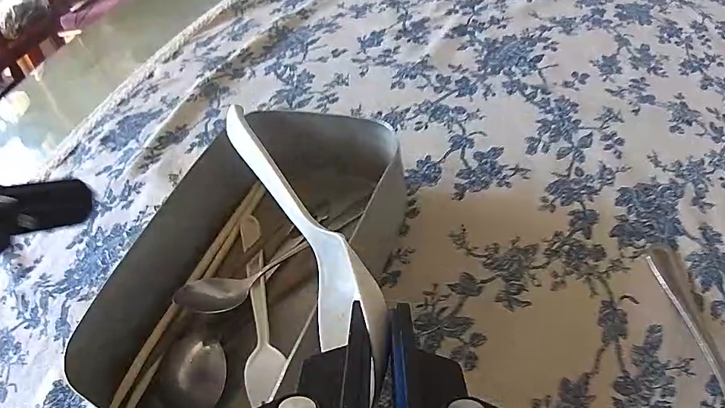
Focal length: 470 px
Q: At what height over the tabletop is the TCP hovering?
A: 10.1 cm
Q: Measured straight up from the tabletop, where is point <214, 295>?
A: 2.4 cm
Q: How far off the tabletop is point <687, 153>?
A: 0.0 cm
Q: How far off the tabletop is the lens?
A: 21.9 cm
